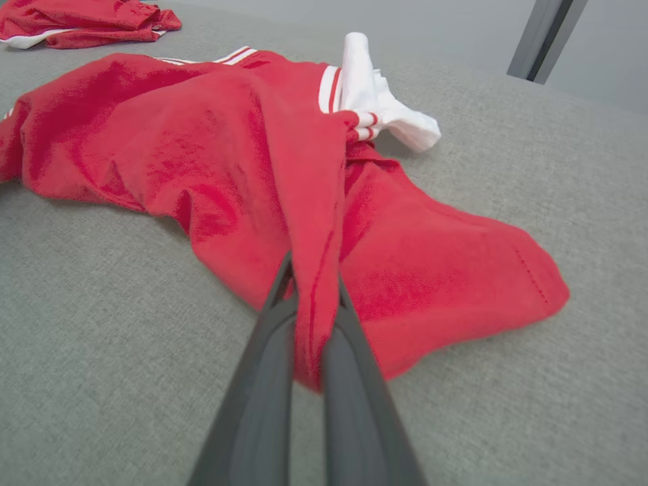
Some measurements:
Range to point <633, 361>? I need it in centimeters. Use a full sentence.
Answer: The camera sees point <633, 361> at a depth of 14.3 cm.
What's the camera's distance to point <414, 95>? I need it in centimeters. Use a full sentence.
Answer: The distance from the camera to point <414, 95> is 27.5 cm.
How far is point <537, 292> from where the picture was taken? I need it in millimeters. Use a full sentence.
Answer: The distance between the lens and point <537, 292> is 146 mm.
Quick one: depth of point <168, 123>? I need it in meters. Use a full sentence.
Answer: The distance between the lens and point <168, 123> is 0.173 m.
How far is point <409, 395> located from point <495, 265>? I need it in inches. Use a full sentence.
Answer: A straight line from point <409, 395> to point <495, 265> would be 2.6 in long.
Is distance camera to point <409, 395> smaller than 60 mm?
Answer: nope
